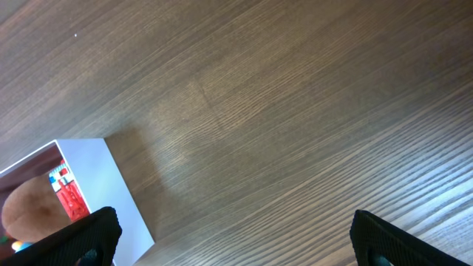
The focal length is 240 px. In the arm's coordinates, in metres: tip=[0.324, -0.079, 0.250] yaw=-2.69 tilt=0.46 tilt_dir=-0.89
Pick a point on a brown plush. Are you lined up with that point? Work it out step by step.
Brown plush: at (35, 217)
Where the gripper would land: (255, 159)
Offset right in the image ≈ -0.294 m
Offset up in the image ≈ -0.077 m
Image right, in the arm's axes = (cos(yaw), sin(yaw)) = (cos(-2.69), sin(-2.69)) = (-0.900, -0.436)
Image up, in the arm's axes = (-sin(yaw), cos(yaw)) = (0.436, -0.900)
Move = offset right × image right + offset up × image up = -0.294 × (-0.900, -0.436) + (-0.077) × (0.436, -0.900) = (0.231, 0.197) m
Goal = tip + move = (0.324, -0.079) + (0.231, 0.197) = (0.555, 0.118) m
Length of the move = √(0.231² + 0.197²) = 0.304 m
Lined up (within 0.02 m)? 0.304 ≥ 0.02, so no
